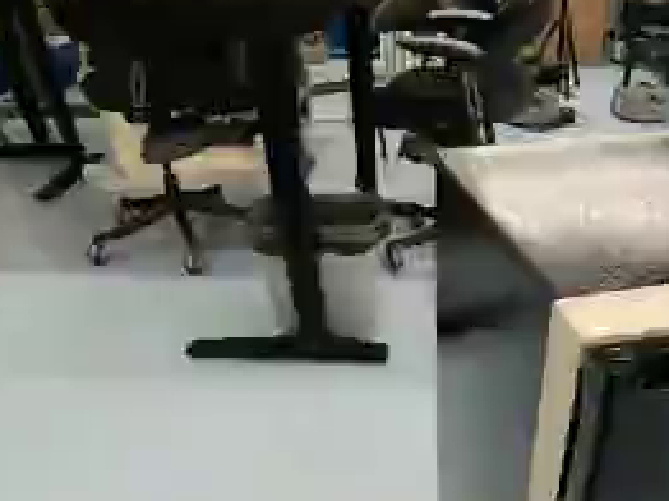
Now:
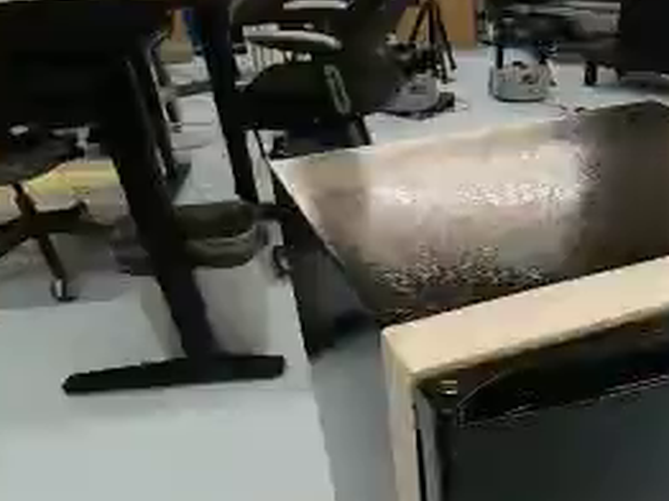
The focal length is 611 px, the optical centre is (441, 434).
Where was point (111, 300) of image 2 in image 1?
[237, 276]
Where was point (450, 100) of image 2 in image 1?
[570, 116]
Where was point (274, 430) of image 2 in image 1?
[376, 411]
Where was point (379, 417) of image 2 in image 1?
[524, 390]
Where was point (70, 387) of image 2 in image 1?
[192, 352]
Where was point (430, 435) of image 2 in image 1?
[593, 399]
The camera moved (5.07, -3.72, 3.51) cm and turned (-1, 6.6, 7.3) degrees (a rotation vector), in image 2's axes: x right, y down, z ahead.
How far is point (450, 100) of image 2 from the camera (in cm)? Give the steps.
Same point in image 1: (570, 116)
Lens distortion: small
Without the rotation = (570, 116) rotated by (1, -6.6, -7.3) degrees = (457, 97)
Shift in x = 457 - 450 = 7 px, too small to triangulate
Depth by eye ≈ 379.7 cm
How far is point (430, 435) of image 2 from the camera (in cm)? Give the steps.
Same point in image 1: (593, 399)
Lens distortion: small
Without the rotation = (593, 399) rotated by (1, -6.6, -7.3) degrees = (514, 375)
Shift in x = 514 - 430 = 84 px
Pixels from centre = 514 - 441 = 73 px
Depth = (focal length * move right - pixels from centre * move ahead) / shift = (611 * 5.07 - 73 * 3.51) / 84 = (3097.77 - 256.23) / 84 = 2841.54 / 84 = 33.8 cm
